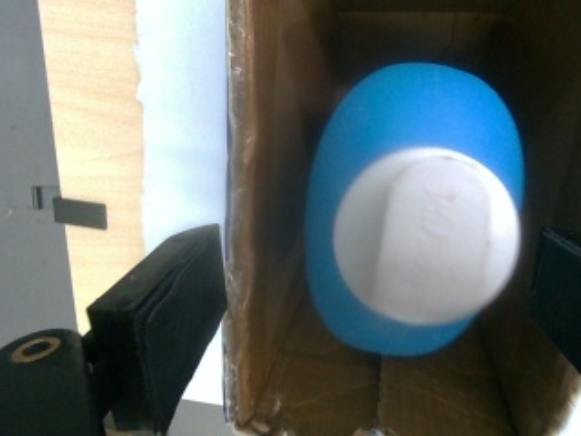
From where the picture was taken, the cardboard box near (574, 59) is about 12.3 cm away.
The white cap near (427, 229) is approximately 4.1 cm in width.
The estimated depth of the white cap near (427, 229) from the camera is 8.6 cm.
